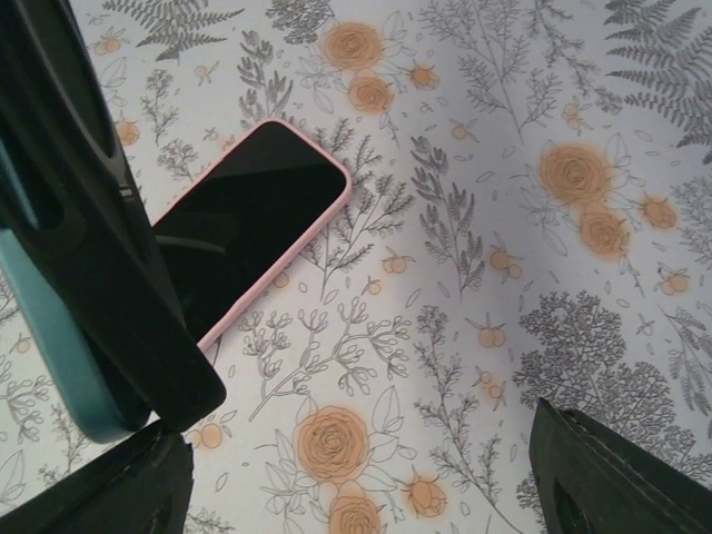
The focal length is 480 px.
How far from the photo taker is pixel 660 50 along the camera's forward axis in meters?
0.328

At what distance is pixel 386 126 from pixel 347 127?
0.083 feet

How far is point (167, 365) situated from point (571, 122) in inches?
12.17

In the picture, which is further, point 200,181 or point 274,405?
point 200,181

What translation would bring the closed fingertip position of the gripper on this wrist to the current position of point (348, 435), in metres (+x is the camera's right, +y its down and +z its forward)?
(-0.007, 0.056, 0.162)

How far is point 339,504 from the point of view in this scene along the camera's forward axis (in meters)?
0.247

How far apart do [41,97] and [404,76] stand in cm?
28.3

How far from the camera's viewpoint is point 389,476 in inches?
9.86

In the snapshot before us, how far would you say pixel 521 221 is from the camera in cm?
29.2

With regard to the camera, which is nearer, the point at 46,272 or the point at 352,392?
the point at 46,272

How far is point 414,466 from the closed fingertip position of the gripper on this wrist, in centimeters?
17.5

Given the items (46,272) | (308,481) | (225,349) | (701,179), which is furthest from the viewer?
(701,179)

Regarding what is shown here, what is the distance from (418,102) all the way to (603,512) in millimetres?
283

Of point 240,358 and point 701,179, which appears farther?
point 701,179

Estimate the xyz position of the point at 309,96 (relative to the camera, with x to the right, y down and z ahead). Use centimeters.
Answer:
(-3.1, -11.4, 31.9)

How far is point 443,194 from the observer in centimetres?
29.8

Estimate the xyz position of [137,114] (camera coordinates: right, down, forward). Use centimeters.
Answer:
(-14.4, -10.1, 31.6)

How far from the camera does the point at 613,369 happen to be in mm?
265

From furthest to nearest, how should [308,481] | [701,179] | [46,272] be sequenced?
[701,179], [308,481], [46,272]

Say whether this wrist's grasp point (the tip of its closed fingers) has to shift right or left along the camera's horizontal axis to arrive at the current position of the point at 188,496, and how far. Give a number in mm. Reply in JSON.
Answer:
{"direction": "left", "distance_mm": 37}

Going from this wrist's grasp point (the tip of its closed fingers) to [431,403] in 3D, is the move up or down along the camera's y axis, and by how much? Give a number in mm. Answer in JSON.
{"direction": "down", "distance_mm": 40}

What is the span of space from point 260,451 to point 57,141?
217 millimetres

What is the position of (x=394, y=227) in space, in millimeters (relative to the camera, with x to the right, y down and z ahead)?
(23, -24, 291)

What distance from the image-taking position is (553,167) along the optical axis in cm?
30.3

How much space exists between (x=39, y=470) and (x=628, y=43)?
452mm

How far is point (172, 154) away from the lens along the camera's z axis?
307 millimetres

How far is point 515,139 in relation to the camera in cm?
30.8
